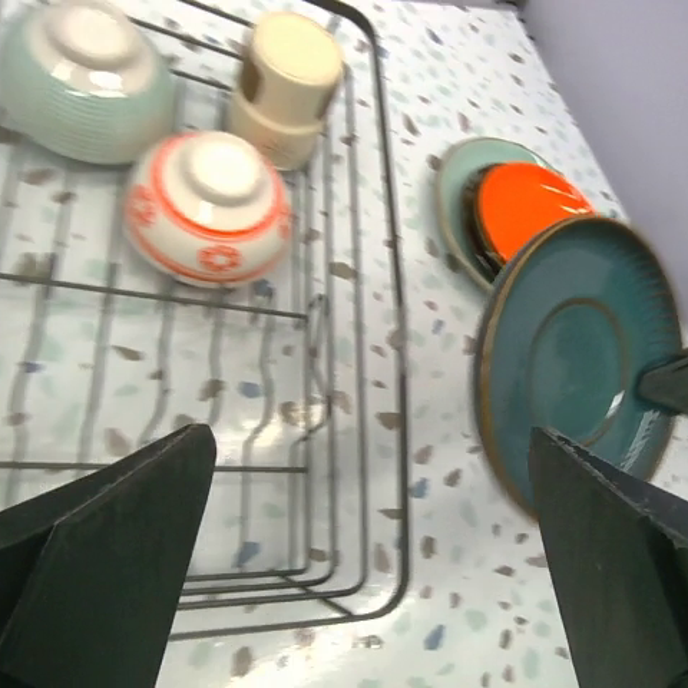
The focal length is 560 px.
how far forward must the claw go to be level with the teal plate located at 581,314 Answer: Looks like 10.5 cm.
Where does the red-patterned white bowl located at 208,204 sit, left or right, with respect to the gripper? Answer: Hmm, left.
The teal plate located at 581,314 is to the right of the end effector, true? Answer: yep
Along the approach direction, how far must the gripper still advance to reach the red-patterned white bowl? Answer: About 21.2 cm along the axis.
